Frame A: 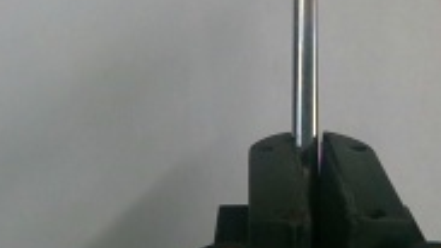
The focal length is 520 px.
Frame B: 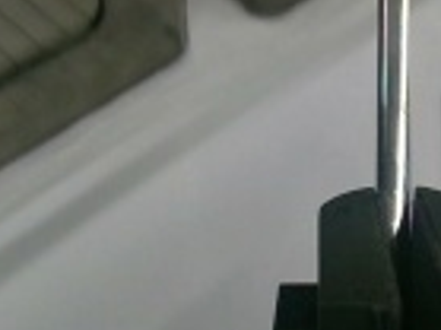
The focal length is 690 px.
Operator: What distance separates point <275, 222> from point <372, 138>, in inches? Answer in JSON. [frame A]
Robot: {"result_in": 3.9}
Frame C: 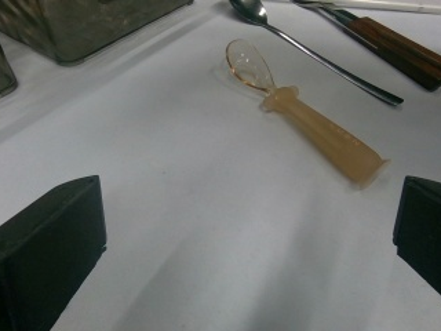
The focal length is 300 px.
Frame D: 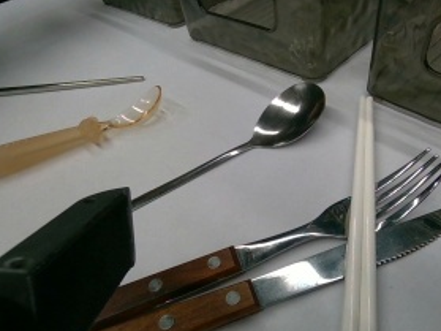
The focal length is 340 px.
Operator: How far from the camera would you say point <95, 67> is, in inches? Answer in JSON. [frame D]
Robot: {"result_in": 12.9}
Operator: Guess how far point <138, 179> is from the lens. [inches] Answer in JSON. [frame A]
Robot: {"result_in": 6.0}
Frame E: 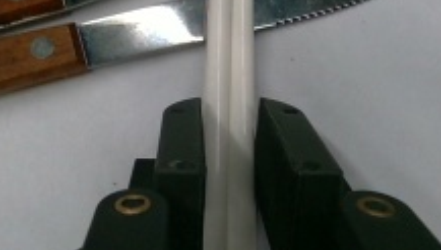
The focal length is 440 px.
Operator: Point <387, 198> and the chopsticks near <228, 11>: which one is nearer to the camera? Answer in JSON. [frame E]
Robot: {"result": "point <387, 198>"}
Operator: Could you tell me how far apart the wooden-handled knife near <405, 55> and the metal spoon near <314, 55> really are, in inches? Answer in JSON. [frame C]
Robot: {"result_in": 2.8}
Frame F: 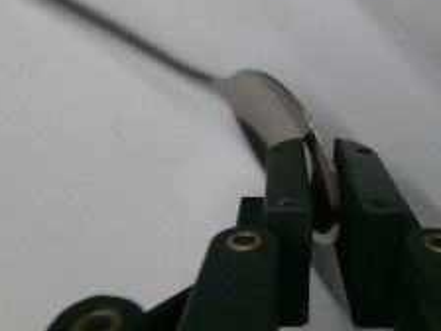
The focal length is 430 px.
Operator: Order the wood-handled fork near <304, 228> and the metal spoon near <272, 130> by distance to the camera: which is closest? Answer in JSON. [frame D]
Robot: {"result": "wood-handled fork"}
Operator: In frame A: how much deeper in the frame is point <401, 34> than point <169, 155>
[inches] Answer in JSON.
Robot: {"result_in": 1.1}
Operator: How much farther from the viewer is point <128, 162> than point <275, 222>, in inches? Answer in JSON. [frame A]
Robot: {"result_in": 3.0}
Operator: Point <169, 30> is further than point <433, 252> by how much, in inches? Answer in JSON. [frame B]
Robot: {"result_in": 5.9}
